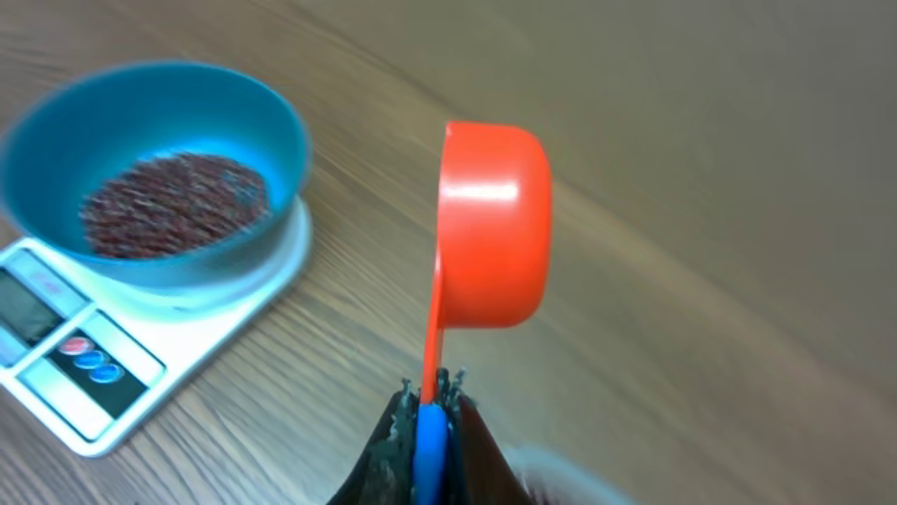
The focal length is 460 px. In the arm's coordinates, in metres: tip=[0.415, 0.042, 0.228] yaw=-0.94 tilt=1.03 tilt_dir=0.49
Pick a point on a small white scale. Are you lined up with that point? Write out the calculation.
Small white scale: at (104, 341)
Going straight down, the gripper lands at: (362, 504)
Offset right in the image ≈ -0.175 m
Offset up in the image ≈ 0.086 m
Image right, in the arm's axes = (cos(yaw), sin(yaw)) = (cos(-0.94), sin(-0.94)) = (0.590, -0.808)
Image up, in the arm's axes = (-sin(yaw), cos(yaw)) = (0.808, 0.590)
Move = offset right * image right + offset up * image up = -0.175 * (0.590, -0.808) + 0.086 * (0.808, 0.590) = (-0.034, 0.192) m
Target = tip + move = (0.415, 0.042) + (-0.034, 0.192) = (0.381, 0.234) m
Length of the move = sqrt((-0.034)^2 + 0.192^2) = 0.195 m
Lined up (within 0.02 m)? 0.195 >= 0.02, so no
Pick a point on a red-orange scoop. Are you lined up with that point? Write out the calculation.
Red-orange scoop: at (494, 211)
Going straight down, the gripper lands at: (362, 504)
Offset right in the image ≈ 0.009 m
Offset up in the image ≈ 0.047 m
Image right, in the arm's axes = (cos(yaw), sin(yaw)) = (cos(-0.94), sin(-0.94)) = (0.590, -0.808)
Image up, in the arm's axes = (-sin(yaw), cos(yaw)) = (0.808, 0.590)
Move = offset right * image right + offset up * image up = 0.009 * (0.590, -0.808) + 0.047 * (0.808, 0.590) = (0.043, 0.020) m
Target = tip + move = (0.415, 0.042) + (0.043, 0.020) = (0.458, 0.062) m
Length of the move = sqrt(0.043^2 + 0.020^2) = 0.047 m
Lined up (within 0.02 m)? 0.047 >= 0.02, so no
